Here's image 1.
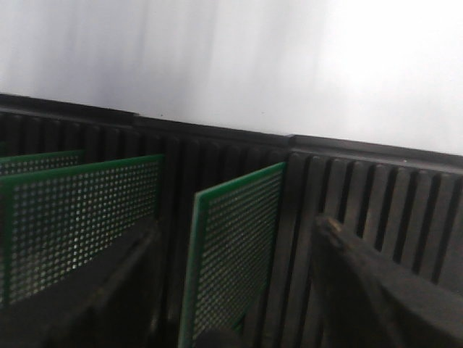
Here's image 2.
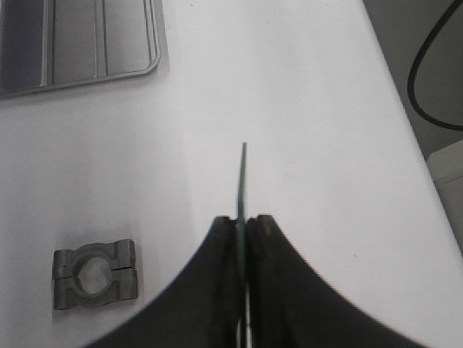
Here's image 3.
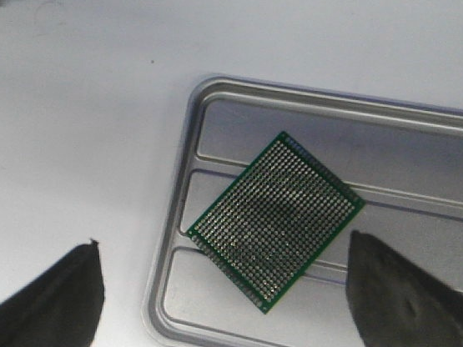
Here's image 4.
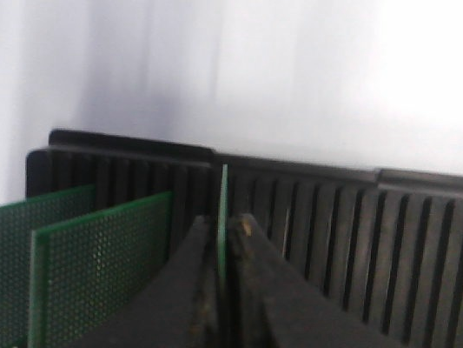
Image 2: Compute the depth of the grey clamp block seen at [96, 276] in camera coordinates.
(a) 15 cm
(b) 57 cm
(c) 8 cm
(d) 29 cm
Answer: (d) 29 cm
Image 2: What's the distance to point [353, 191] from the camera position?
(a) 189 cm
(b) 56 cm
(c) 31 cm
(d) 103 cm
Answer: (c) 31 cm
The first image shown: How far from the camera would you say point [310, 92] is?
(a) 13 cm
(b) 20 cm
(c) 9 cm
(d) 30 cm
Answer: (b) 20 cm
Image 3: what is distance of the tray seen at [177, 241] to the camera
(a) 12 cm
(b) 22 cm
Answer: (b) 22 cm
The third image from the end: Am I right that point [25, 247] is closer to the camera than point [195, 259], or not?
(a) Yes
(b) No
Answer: (b) No
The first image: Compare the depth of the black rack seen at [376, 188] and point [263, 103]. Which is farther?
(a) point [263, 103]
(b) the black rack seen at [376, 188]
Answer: (a) point [263, 103]
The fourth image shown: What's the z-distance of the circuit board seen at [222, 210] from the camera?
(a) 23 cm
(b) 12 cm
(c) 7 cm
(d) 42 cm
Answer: (b) 12 cm
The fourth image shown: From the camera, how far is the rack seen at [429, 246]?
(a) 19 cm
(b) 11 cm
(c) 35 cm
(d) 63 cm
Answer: (a) 19 cm
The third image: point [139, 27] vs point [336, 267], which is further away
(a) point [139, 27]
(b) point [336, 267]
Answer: (a) point [139, 27]
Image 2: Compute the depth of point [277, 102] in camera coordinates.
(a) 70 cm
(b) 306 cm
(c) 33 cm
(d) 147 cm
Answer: (c) 33 cm
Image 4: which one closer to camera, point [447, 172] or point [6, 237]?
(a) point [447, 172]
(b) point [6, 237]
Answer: (b) point [6, 237]
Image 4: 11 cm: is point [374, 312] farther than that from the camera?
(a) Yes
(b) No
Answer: (a) Yes
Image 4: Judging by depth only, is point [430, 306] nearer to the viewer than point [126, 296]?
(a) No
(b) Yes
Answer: (a) No
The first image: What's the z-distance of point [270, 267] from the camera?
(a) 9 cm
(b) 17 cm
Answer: (b) 17 cm
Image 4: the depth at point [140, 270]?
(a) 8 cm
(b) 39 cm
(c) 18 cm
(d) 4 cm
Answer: (c) 18 cm
